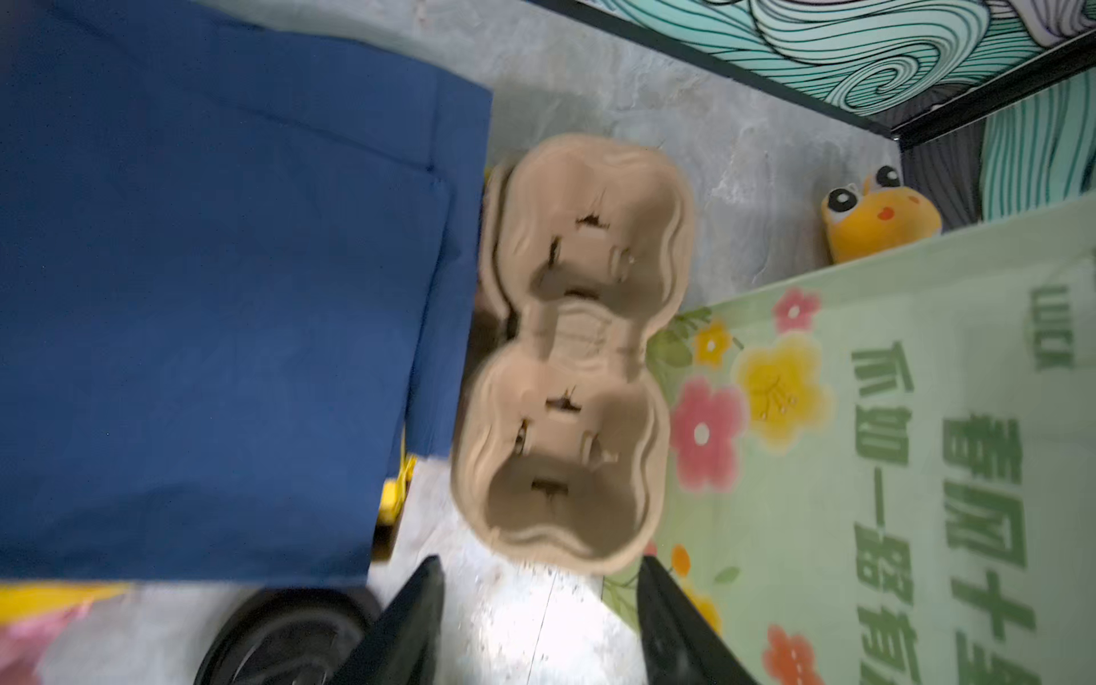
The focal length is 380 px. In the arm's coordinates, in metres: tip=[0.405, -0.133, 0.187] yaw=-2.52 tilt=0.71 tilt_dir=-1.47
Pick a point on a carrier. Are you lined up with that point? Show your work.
Carrier: at (569, 355)
Where the gripper would land if it went straight down: (448, 489)
Offset right in the image ≈ 0.057 m
Offset up in the image ≈ 0.064 m
Image right, in the arm's axes = (cos(yaw), sin(yaw)) = (cos(-2.52), sin(-2.52)) = (-0.813, -0.582)
Image up, in the arm's axes = (-sin(yaw), cos(yaw)) = (0.582, -0.813)
Move = offset right × image right + offset up × image up = 0.057 × (-0.813, -0.582) + 0.064 × (0.582, -0.813) = (-0.009, -0.085) m
Goal = tip + move = (0.405, -0.133) + (-0.009, -0.085) = (0.396, -0.218) m
Length of the move = √((-0.009)² + (-0.085)²) = 0.085 m
Lined up (within 0.02 m)? 0.085 ≥ 0.02, so no
